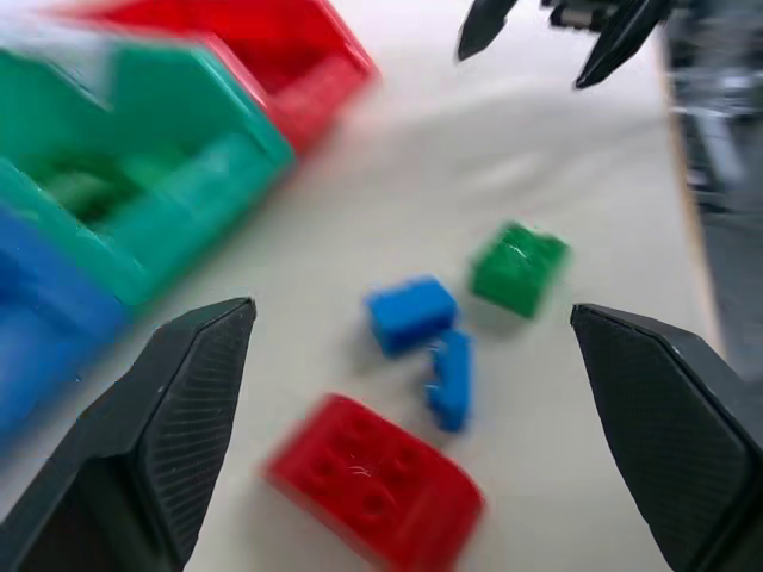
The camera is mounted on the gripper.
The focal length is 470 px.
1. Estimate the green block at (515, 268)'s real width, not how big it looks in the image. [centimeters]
3.0
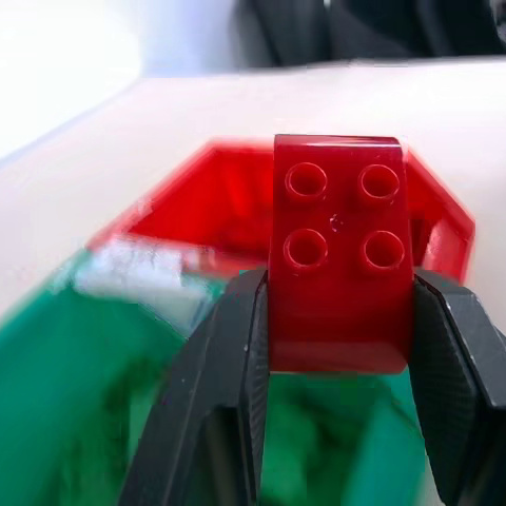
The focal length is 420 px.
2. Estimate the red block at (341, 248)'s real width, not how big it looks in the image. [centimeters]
3.1
